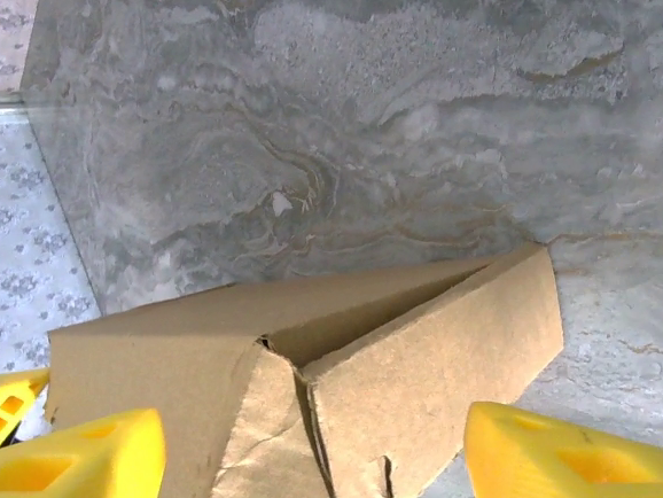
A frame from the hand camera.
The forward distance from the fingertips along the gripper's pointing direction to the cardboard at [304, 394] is 1.5 cm.
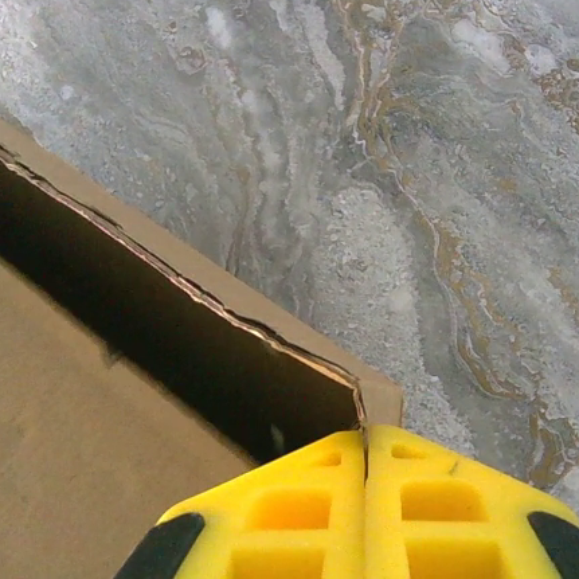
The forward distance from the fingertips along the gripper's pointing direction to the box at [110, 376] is 2.7 cm.
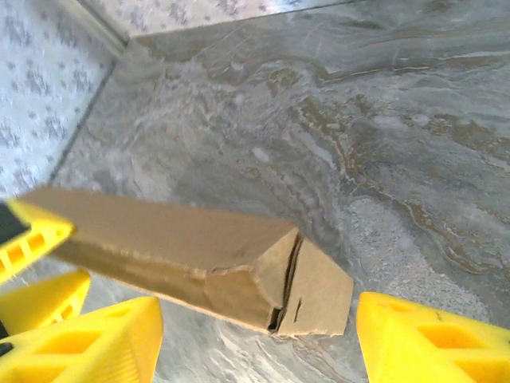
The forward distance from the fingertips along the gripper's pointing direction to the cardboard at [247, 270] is 3.9 cm.
